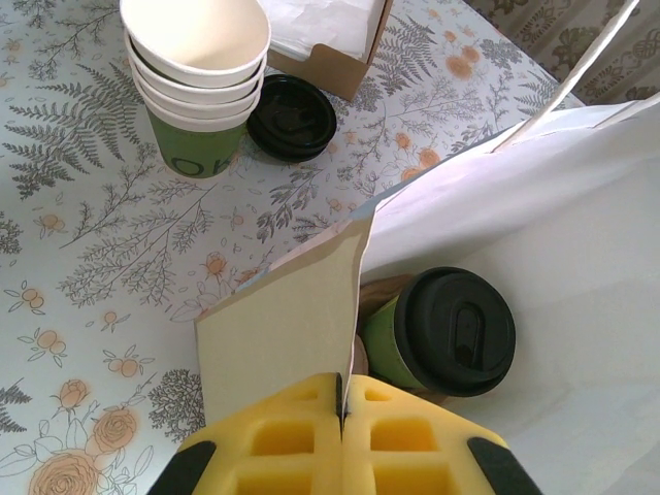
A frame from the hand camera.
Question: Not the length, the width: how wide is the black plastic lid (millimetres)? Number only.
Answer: 81

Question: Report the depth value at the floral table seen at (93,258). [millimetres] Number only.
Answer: 323

